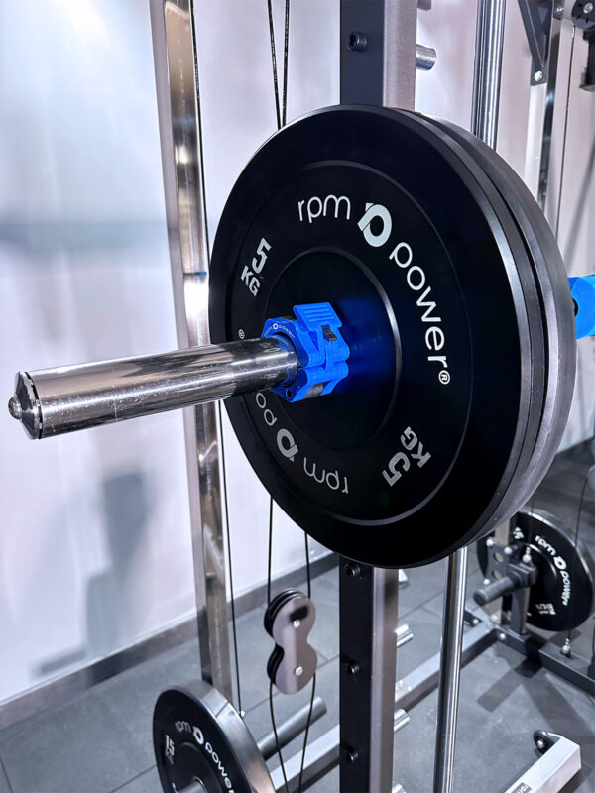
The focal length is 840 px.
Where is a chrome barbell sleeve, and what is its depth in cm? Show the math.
Pixel: (147, 384)
Opposite edges: (10, 409), (296, 358)
Span in the image = sqrt((296 - 10)^2 + (409 - 358)^2) = 291 px
True span ≈ 23.5 cm
Distance from the camera = focal length * true span / span in the image = 840 * 23.5 / 291 = 67.8 cm
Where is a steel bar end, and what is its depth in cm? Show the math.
Pixel: (26, 405)
Opposite edges: (19, 372), (34, 439)
Span in the image = sqrt((34 - 19)^2 + (439 - 372)^2) = 69 px
True span ≈ 5.2 cm
Distance from the camera = focal length * true span / span in the image = 840 * 5.2 / 69 = 63.3 cm
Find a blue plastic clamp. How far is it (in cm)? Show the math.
Pixel: (311, 349)
Opposite edges: (308, 303), (316, 393)
Span in the image = sqrt((316 - 308)^2 + (393 - 303)^2) = 90 px
True span ≈ 8.3 cm
Distance from the camera = focal length * true span / span in the image = 840 * 8.3 / 90 = 77.5 cm
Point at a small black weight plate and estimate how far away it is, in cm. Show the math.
Pixel: (397, 333)
Opposite edges: (337, 111), (424, 559)
Span in the image = sqrt((424 - 337)^2 + (559 - 111)^2) = 456 px
True span ≈ 40.6 cm
Distance from the camera = focal length * true span / span in the image = 840 * 40.6 / 456 = 74.8 cm
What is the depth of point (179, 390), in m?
0.70
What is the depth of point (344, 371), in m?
0.78
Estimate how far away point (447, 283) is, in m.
0.69
